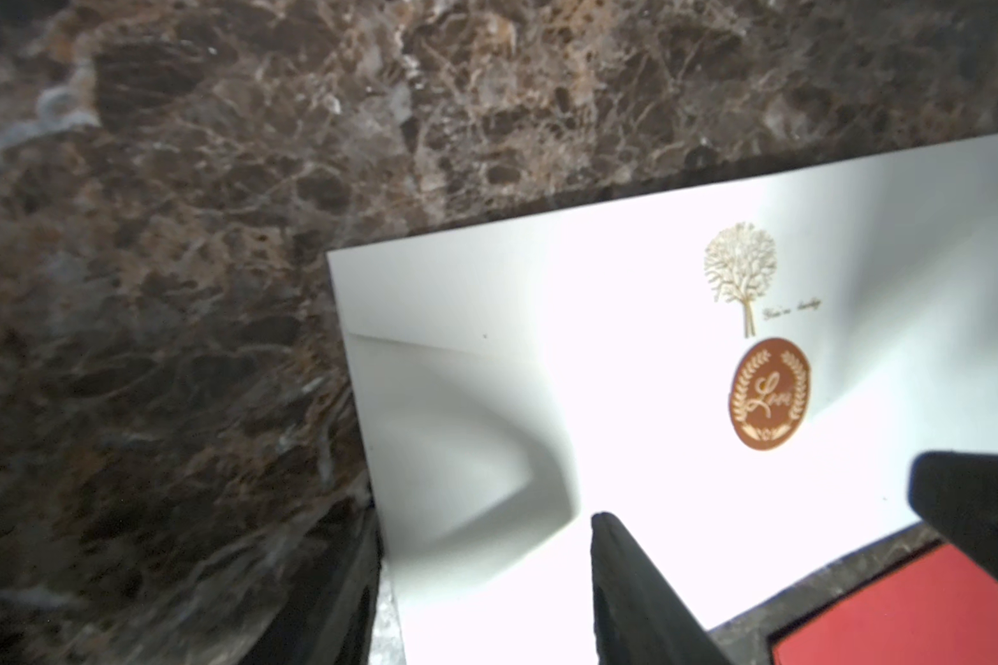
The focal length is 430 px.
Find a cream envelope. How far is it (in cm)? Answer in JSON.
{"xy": [552, 354], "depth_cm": 10.3}
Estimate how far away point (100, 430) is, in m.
0.08
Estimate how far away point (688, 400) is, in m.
0.11
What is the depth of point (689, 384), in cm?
11.3
